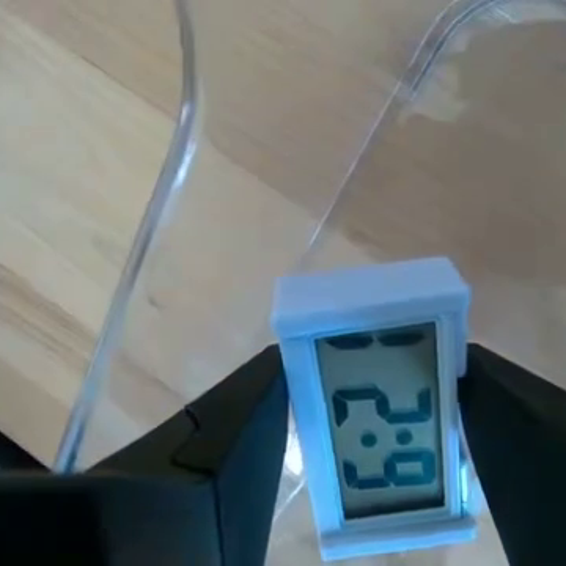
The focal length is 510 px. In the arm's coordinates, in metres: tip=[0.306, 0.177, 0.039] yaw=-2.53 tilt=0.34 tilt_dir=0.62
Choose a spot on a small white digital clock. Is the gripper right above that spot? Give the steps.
Small white digital clock: pixel (373, 409)
Spot straight below the gripper: (380, 367)
Error right in the picture ≈ 0.001 m
Error up in the picture ≈ -0.003 m
Picture right, in the arm's axes = (cos(yaw), sin(yaw)) = (cos(-2.53), sin(-2.53)) = (-0.819, -0.574)
Picture up, in the arm's axes = (-sin(yaw), cos(yaw)) = (0.574, -0.819)
Move = error right * picture right + error up * picture up = 0.001 * (-0.819, -0.574) + (-0.003) * (0.574, -0.819) = (-0.003, 0.002) m
Target = tip + move = (0.306, 0.177) + (-0.003, 0.002) = (0.303, 0.179) m
Distance to move = sqrt((-0.003)^2 + 0.002^2) = 0.004 m
Lined up (within 0.02 m)? 0.004 < 0.02, so yes
